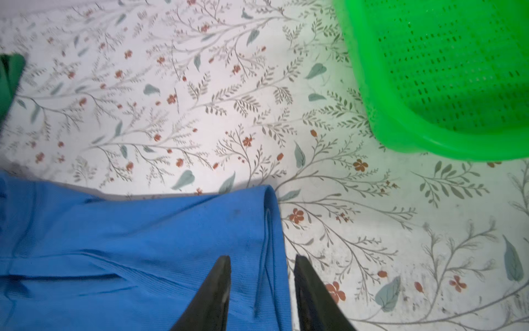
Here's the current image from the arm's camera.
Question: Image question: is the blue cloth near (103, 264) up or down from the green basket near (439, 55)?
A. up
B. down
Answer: B

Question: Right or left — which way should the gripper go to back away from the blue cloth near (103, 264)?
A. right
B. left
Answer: A

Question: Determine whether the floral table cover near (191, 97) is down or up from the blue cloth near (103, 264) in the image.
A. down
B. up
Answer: B

